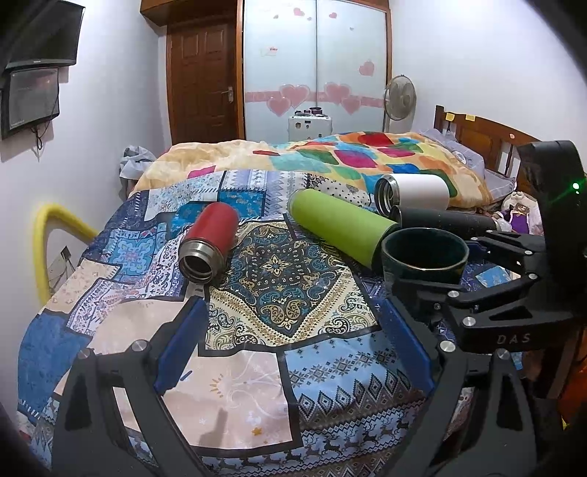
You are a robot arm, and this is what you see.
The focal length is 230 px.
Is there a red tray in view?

no

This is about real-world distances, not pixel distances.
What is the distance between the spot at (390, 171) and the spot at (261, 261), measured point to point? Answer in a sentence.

The 3D distance between the spot at (390, 171) and the spot at (261, 261) comes to 69.0 cm.

